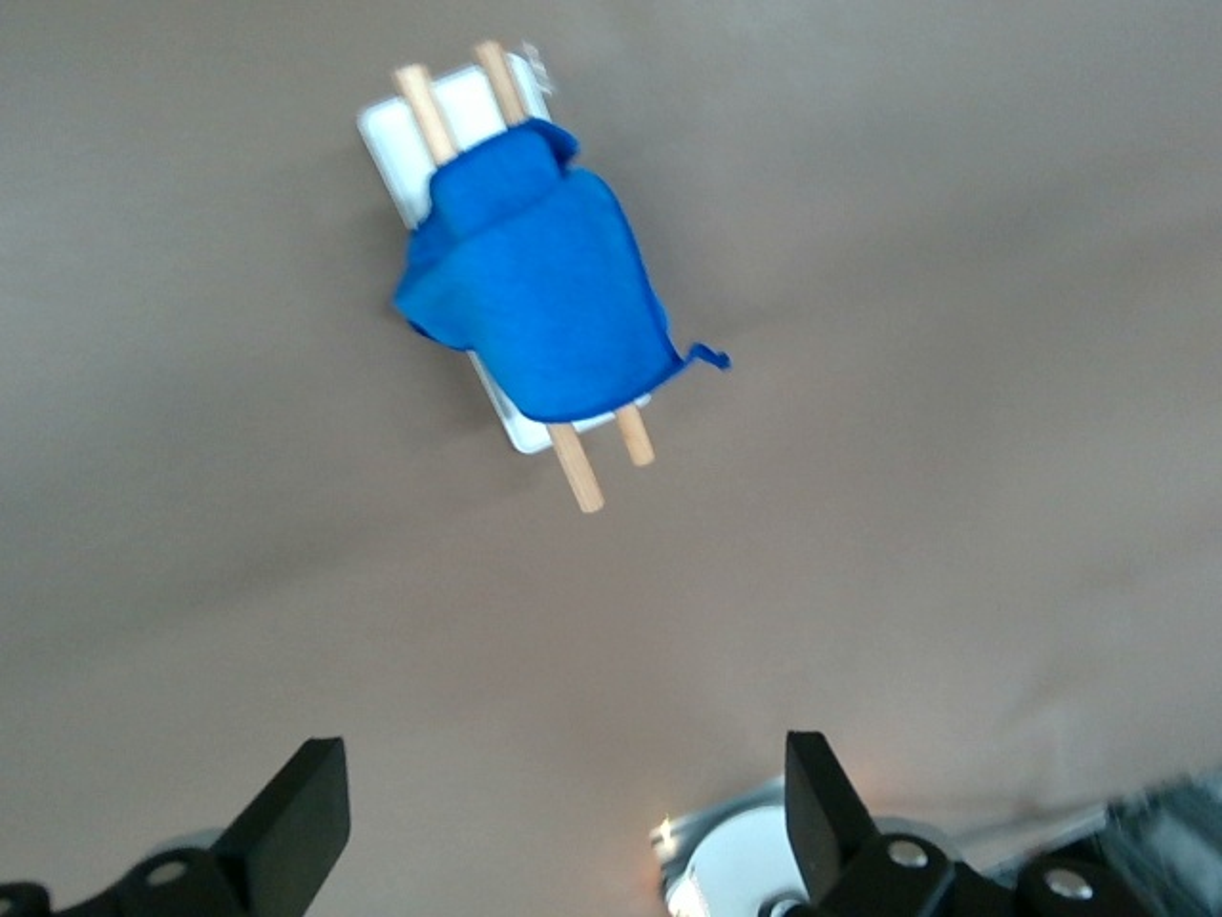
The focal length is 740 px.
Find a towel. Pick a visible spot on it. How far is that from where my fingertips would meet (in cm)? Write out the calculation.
Where the fingertips would meet: at (570, 746), depth ≈ 16.4 cm
Towel: at (527, 277), depth ≈ 35.8 cm
Ahead = object depth - fingertip depth = 35.8 - 16.4 = 19.4 cm
Right of the fingertips ≈ -3.3 cm
Down from the fingertips ≈ -15.3 cm
Distance = sqrt(ahead^2 + right^2 + down^2) = sqrt(19.4^2 + (-3.3)^2 + (-15.3)^2) = 24.9 cm
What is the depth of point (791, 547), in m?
0.62
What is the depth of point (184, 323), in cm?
45.7
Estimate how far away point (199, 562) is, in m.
0.51
